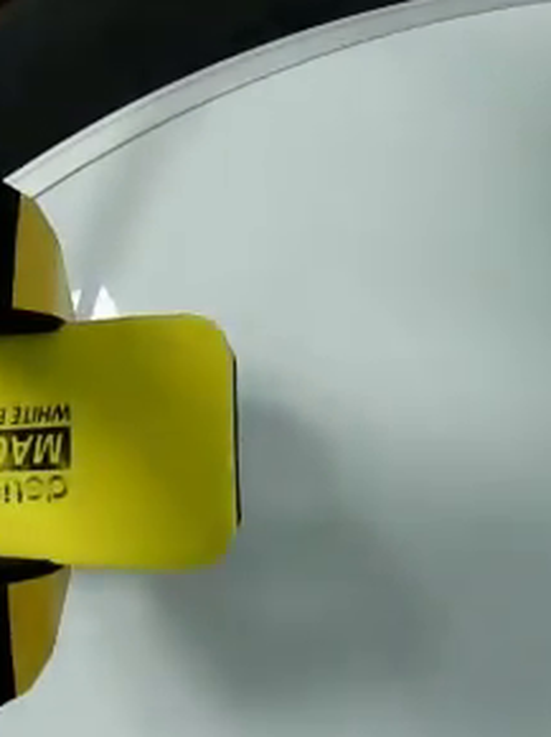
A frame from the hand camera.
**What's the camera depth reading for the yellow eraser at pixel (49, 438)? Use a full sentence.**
From the look of it, the yellow eraser at pixel (49, 438) is 92 mm from the camera.

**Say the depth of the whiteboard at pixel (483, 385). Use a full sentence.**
Seen from the camera, the whiteboard at pixel (483, 385) lies at a depth of 169 mm.

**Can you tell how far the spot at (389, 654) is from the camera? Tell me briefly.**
The depth of the spot at (389, 654) is 152 mm.

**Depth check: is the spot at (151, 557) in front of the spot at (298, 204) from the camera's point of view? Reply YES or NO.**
YES

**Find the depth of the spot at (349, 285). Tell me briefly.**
The spot at (349, 285) sits 175 mm from the camera.

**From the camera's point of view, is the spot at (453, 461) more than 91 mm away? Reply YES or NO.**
YES

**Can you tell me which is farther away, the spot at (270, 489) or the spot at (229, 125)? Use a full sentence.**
Given the spot at (270, 489) and the spot at (229, 125), the farther one from the lens is the spot at (229, 125).

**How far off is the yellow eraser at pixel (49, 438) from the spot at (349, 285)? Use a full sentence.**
The yellow eraser at pixel (49, 438) lies at a distance from the spot at (349, 285) of about 113 mm.

